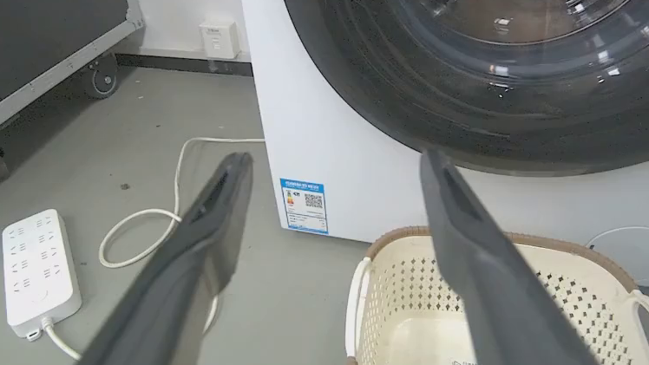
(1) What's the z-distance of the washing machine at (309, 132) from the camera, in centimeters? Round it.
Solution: About 57 centimeters from the camera.
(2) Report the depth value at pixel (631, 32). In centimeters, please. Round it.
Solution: It's about 40 centimeters away.
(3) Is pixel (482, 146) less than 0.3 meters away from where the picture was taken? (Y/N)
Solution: N.
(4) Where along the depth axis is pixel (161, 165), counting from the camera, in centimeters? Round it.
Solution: I'd estimate 94 centimeters.
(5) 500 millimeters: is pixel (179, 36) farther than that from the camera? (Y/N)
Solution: Y.
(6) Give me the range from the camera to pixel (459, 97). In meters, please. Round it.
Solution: Maybe 0.44 meters.
